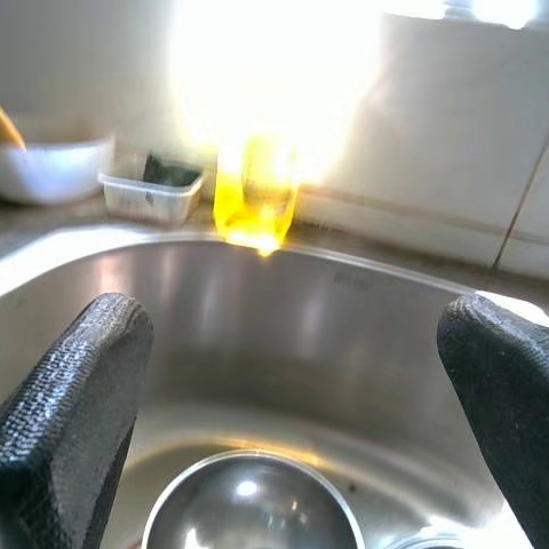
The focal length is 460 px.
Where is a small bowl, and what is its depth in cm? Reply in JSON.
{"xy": [252, 502], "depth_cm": 36.0}
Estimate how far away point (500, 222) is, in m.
0.40
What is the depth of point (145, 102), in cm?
44.8
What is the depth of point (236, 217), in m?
0.40
